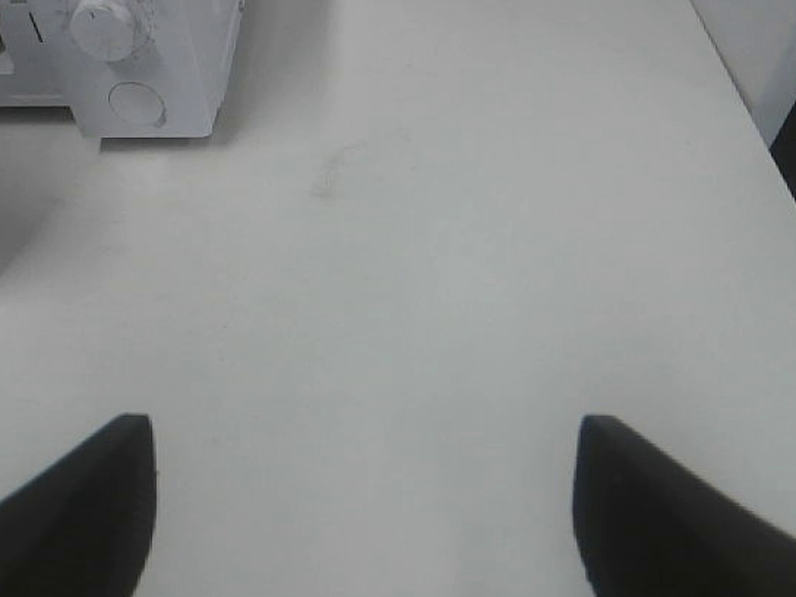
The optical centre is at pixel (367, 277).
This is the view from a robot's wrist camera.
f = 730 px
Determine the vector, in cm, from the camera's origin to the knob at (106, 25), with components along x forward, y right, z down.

(43.1, -15.2, -14.6)

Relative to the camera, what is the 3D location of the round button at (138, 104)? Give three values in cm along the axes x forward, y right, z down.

(49.4, -15.4, -11.4)

